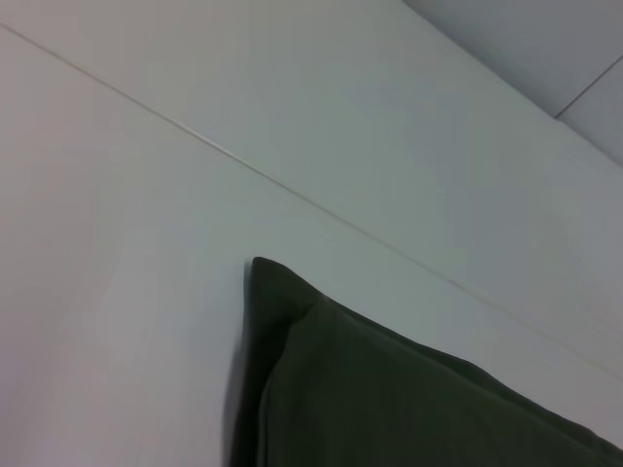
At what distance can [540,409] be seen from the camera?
1.201ft

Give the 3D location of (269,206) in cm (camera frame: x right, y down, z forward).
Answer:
(-2.0, -1.8, 33.4)

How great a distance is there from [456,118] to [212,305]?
48.2 centimetres

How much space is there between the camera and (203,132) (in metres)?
0.34

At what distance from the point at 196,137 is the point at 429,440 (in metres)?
0.20

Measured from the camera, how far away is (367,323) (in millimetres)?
316

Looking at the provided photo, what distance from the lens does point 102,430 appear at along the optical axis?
0.20 metres

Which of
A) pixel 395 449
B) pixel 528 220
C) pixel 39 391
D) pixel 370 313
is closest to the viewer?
pixel 39 391

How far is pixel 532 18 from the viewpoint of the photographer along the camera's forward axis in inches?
34.82

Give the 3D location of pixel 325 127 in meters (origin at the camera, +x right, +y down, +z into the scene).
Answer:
(0.016, -0.083, 0.446)

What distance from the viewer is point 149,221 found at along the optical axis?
27.0 cm

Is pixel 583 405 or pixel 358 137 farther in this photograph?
pixel 358 137

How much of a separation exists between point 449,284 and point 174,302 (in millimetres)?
217

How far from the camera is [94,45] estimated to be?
0.33 metres

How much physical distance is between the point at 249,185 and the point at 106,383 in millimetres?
156

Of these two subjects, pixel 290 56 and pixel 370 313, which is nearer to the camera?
pixel 370 313

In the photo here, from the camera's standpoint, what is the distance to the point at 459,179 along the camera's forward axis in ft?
1.78

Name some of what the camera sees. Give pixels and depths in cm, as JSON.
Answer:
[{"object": "shirt", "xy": [291, 321], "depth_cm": 27.6}]
